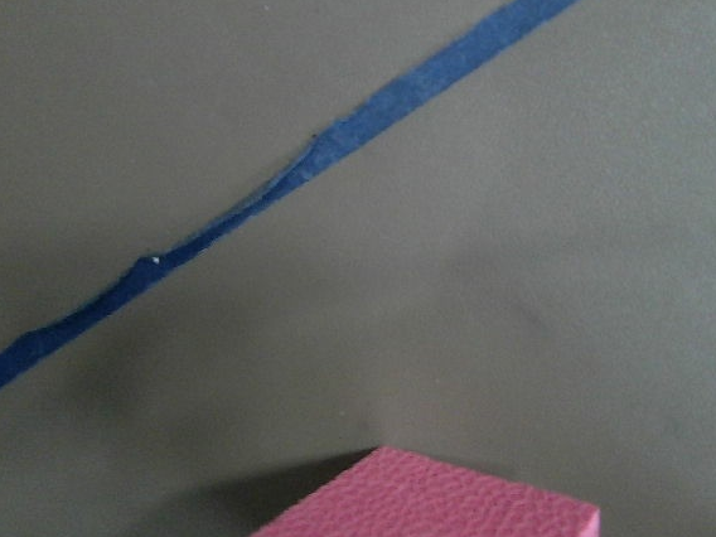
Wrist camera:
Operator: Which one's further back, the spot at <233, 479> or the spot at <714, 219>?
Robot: spot at <233, 479>
